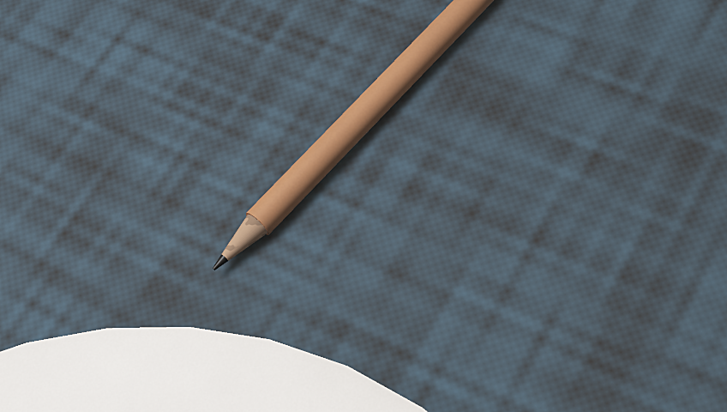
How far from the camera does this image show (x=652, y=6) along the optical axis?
37.2 centimetres

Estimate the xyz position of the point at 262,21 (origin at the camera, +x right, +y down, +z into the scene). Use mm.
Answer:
(-31, -57, 394)

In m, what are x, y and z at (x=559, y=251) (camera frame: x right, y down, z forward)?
(0.052, 0.012, 0.336)

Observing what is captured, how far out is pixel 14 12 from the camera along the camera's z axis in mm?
413

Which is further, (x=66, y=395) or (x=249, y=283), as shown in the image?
(x=249, y=283)

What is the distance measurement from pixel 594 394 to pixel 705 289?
4.0cm

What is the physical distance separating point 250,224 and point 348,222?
0.088ft

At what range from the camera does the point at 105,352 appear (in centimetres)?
32.8

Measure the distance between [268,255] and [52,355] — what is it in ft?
0.21

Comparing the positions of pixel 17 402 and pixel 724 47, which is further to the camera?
pixel 724 47

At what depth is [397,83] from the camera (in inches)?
14.32

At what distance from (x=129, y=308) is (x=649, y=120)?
0.498 ft

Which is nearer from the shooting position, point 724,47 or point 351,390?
point 351,390

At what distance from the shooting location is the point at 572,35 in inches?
14.63

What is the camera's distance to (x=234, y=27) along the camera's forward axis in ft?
1.29

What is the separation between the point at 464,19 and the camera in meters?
0.37

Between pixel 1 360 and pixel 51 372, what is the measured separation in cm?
1.4

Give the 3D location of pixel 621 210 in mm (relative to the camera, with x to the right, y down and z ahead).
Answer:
(68, 1, 340)

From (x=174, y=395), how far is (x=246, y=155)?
0.08m

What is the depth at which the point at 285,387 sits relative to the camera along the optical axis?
0.32 metres

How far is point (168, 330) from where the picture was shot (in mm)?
328
